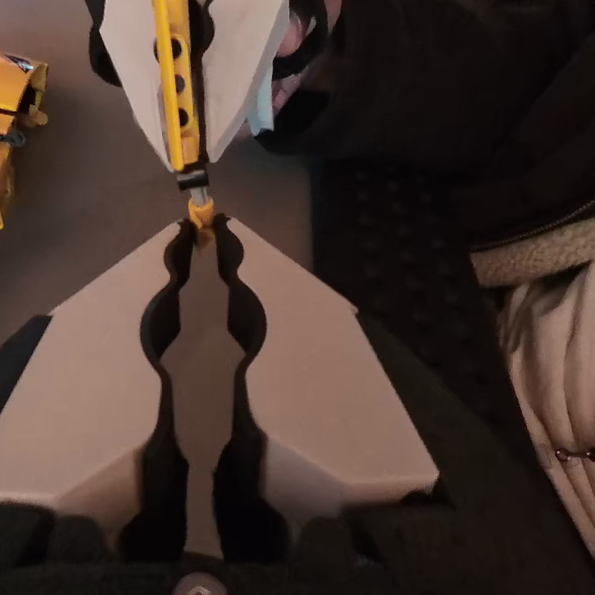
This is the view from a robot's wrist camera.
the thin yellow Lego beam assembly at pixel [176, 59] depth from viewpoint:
0.11 meters
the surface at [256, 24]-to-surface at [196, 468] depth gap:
0.05 meters
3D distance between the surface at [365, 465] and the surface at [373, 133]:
0.27 meters
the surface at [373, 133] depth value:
0.31 meters
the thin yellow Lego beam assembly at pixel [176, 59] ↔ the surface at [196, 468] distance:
0.15 meters
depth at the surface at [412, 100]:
0.30 meters
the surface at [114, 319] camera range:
0.09 meters
